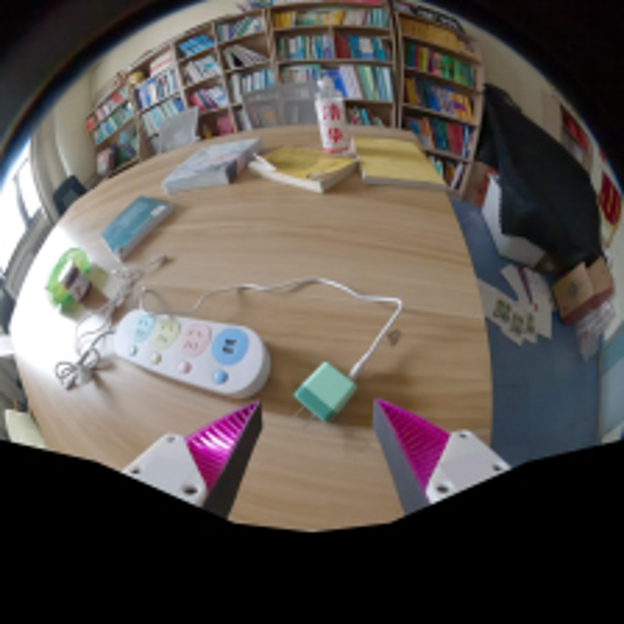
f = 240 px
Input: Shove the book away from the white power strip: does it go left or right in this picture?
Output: right
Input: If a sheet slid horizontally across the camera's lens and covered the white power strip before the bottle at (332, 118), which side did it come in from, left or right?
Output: left
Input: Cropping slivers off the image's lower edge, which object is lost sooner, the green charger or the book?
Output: the green charger
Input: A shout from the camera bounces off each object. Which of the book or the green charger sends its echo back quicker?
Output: the green charger
